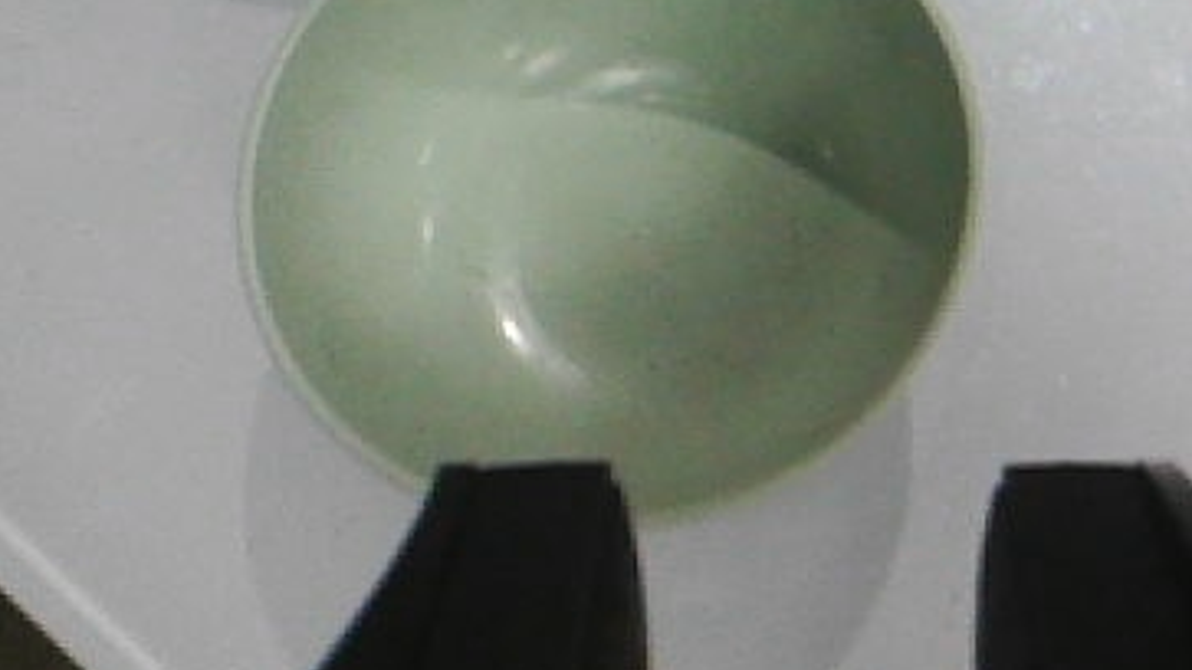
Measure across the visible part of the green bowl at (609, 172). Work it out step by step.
Physical size ≈ 12.8 cm
Opposite edges: (253, 129), (966, 219)
Apparent size = sqrt((966 - 253)^2 + (219 - 129)^2) = 719 px
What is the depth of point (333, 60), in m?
0.302
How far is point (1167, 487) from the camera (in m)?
0.104
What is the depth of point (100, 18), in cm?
36.9
